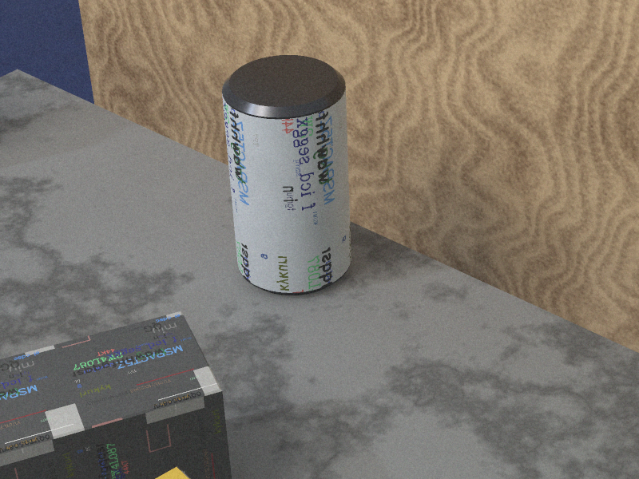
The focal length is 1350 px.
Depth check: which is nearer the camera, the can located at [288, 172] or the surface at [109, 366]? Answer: I'd say the surface at [109, 366].
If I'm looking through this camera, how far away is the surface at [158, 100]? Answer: The depth is 1032 mm.
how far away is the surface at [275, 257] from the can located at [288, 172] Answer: Roughly 56 mm in a straight line.
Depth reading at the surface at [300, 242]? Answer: The camera is 739 mm from the surface at [300, 242].
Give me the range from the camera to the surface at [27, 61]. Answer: About 2914 mm.
